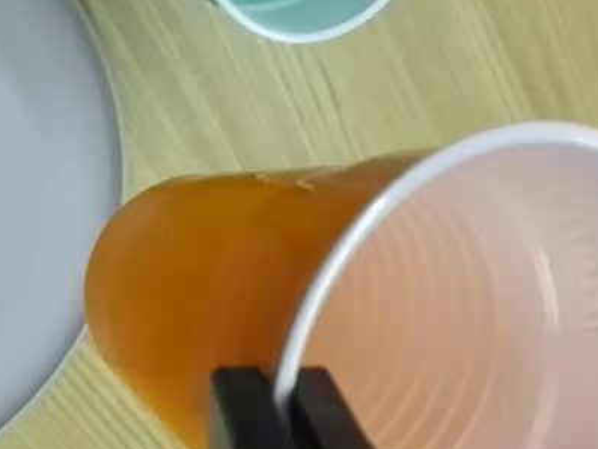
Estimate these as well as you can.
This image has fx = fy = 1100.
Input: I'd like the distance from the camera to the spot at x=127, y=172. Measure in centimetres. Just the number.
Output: 47.7
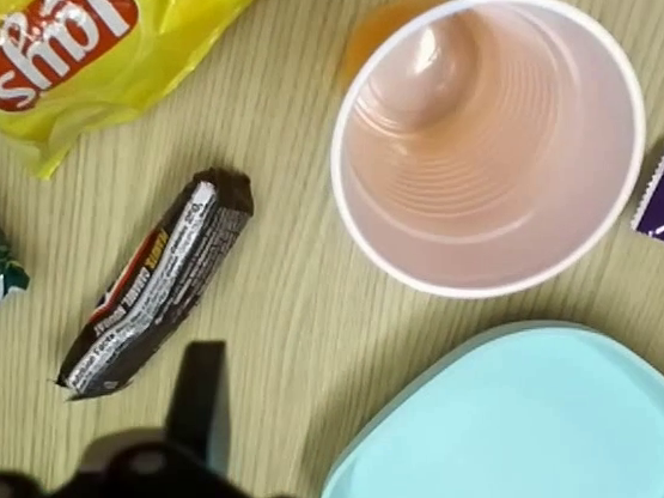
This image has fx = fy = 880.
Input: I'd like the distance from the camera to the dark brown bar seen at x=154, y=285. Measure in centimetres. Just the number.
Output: 36.1
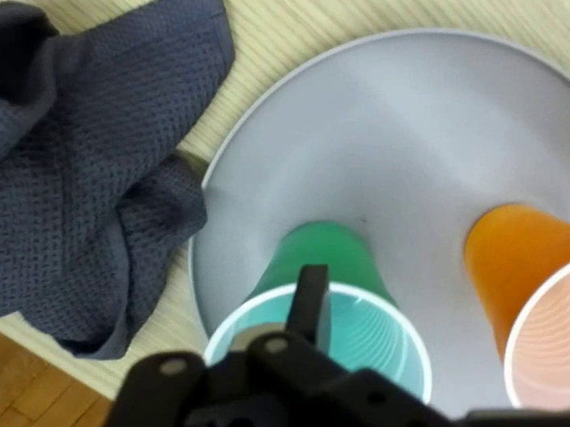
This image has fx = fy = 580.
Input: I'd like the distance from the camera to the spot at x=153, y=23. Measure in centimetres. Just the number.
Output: 30.1
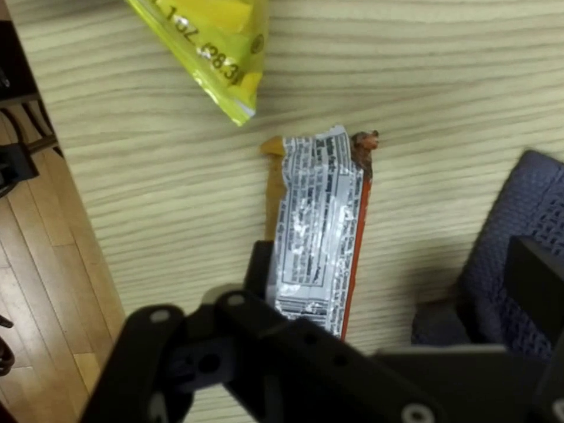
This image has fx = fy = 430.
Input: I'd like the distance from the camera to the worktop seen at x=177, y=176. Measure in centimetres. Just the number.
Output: 19.5
